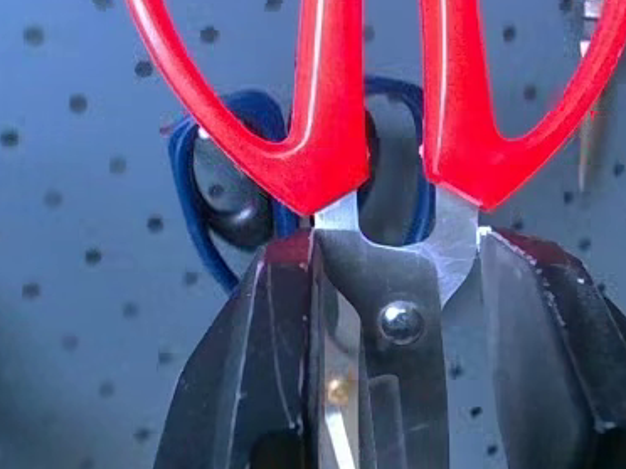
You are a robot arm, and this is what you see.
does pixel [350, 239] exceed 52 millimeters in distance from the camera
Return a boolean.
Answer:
True
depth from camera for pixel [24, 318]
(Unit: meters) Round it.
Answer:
Approximately 0.24 meters
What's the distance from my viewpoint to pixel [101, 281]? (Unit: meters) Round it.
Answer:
Approximately 0.24 meters
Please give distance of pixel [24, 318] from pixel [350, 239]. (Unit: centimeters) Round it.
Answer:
Approximately 18 centimeters
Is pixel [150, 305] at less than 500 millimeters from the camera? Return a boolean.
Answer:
True
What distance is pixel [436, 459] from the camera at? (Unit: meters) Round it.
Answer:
Approximately 0.11 meters
